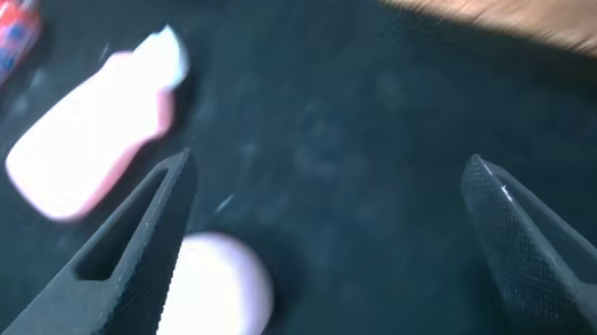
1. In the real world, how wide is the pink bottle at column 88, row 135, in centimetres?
4.9 centimetres
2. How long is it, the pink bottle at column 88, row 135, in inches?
4.9 inches
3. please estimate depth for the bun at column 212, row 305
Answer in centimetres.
17.7 centimetres
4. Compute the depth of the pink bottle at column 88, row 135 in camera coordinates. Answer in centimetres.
20.4 centimetres
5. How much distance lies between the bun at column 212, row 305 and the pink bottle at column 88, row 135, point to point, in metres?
0.117 metres
